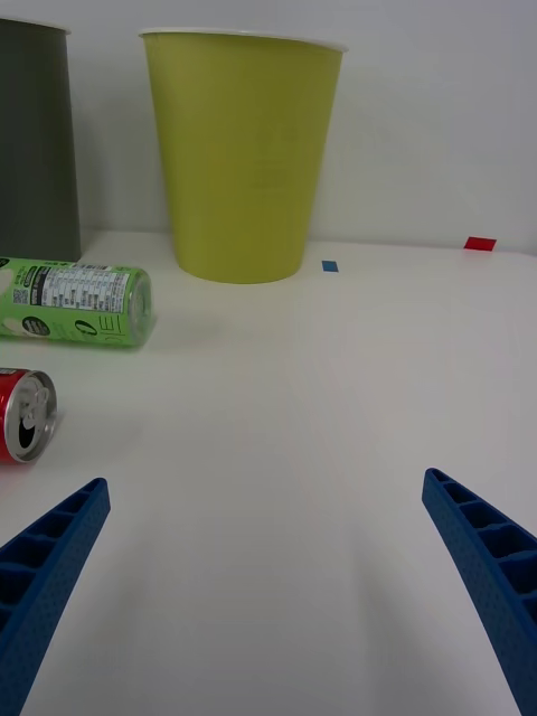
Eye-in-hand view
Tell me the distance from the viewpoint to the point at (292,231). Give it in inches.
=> About 19.0in
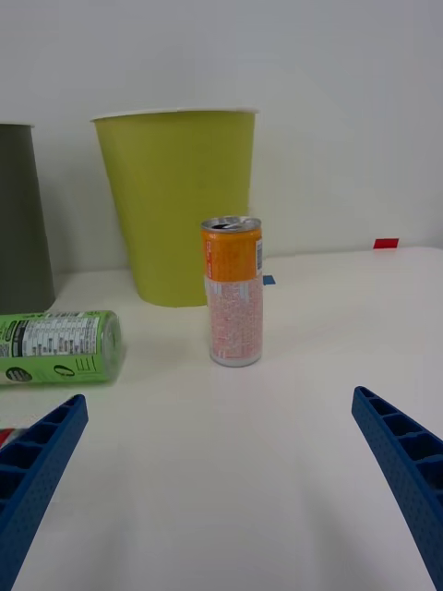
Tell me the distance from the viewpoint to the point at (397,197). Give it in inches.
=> About 24.4in
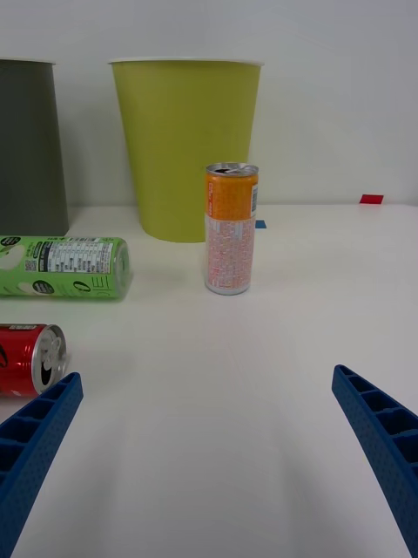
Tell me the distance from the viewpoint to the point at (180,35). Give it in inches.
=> About 20.2in
